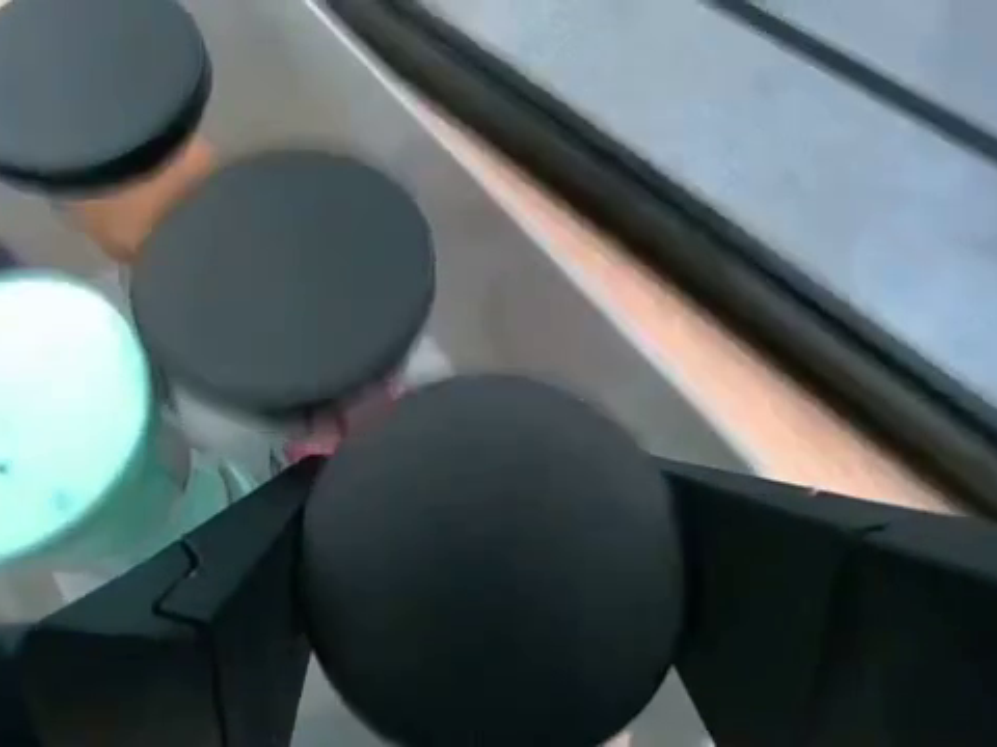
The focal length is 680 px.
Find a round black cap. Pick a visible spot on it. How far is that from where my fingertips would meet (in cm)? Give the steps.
Where the fingertips would meet: pixel (482, 488), depth: about 10.9 cm
Round black cap: pixel (493, 598), depth: about 7.7 cm
Ahead = object depth - fingertip depth = 7.7 - 10.9 = -3.2 cm
Right of the fingertips: about -0.2 cm
Down from the fingertips: about 0.7 cm
Total distance = sqrt(ahead^2 + right^2 + down^2) = sqrt((-3.2)^2 + (-0.2)^2 + 0.7^2) = 3.3 cm
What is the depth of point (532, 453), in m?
0.082
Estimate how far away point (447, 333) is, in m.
0.193
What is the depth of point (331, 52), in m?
0.151
